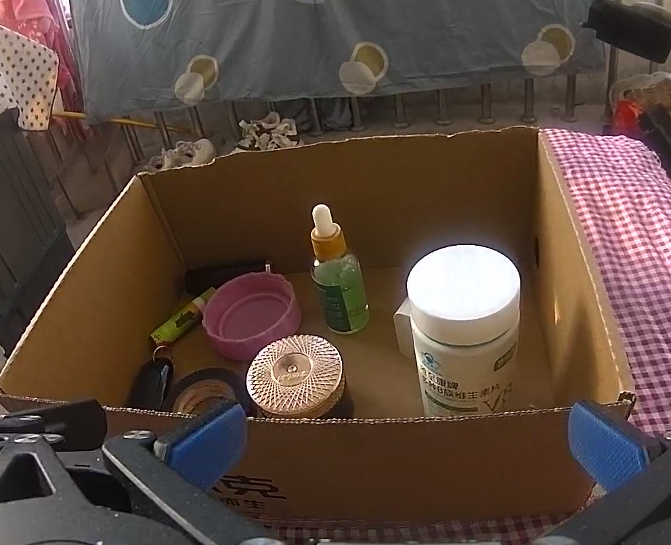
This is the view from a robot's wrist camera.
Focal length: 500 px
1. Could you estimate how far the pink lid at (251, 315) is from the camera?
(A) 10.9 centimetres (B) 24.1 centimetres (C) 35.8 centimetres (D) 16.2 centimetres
(C) 35.8 centimetres
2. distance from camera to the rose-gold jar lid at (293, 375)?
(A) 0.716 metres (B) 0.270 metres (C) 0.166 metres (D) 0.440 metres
(B) 0.270 metres
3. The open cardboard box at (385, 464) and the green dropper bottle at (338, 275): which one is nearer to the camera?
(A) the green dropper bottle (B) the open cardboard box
(B) the open cardboard box
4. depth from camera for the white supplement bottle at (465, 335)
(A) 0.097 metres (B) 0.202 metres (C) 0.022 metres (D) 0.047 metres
(B) 0.202 metres
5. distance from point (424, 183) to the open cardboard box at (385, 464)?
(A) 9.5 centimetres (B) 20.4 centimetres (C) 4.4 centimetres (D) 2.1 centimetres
(B) 20.4 centimetres
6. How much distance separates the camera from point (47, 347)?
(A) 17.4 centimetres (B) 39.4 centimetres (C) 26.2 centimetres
(C) 26.2 centimetres
